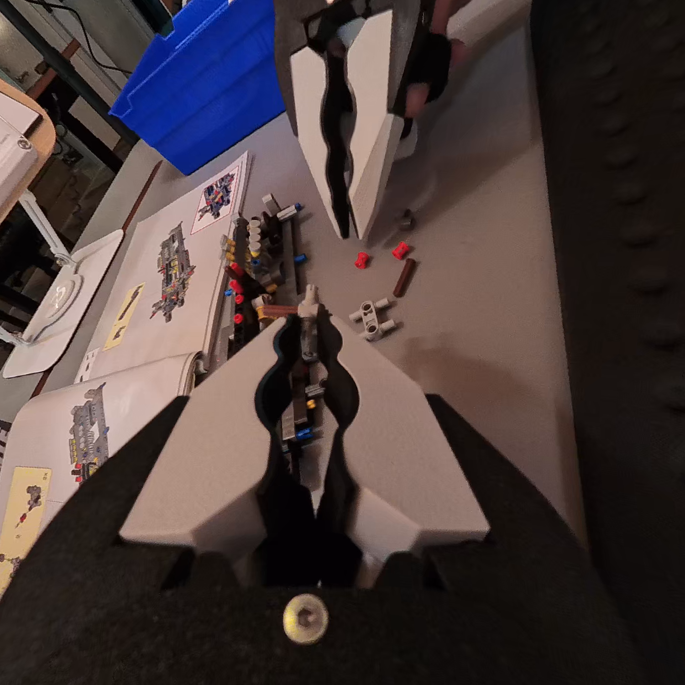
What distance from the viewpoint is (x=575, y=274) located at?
0.526ft

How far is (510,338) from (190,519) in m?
0.154

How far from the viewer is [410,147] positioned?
0.239 meters

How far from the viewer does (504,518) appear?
6.8cm

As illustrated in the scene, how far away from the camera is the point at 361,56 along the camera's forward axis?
193 millimetres

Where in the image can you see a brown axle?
(277, 310)

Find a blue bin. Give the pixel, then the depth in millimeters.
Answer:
(206, 81), 390 millimeters

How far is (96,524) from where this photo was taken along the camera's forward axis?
0.196 ft

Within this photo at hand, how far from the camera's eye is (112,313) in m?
0.384

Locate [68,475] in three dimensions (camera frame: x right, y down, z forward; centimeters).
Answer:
(-21.2, 10.3, 25.9)

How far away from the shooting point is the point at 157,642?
1.70 inches

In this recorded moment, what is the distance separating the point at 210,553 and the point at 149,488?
0.066 feet

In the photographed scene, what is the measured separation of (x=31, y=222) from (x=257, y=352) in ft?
8.245

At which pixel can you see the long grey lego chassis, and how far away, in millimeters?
[267,257], 268 millimeters

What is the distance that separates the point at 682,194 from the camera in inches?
5.90

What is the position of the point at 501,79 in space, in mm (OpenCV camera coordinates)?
(104, -176, 269)

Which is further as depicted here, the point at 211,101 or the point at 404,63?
the point at 211,101

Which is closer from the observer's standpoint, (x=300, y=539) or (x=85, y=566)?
(x=85, y=566)

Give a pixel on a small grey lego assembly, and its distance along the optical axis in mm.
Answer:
[311, 300], 149 mm

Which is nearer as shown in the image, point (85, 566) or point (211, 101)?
point (85, 566)

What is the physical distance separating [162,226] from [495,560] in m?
0.480
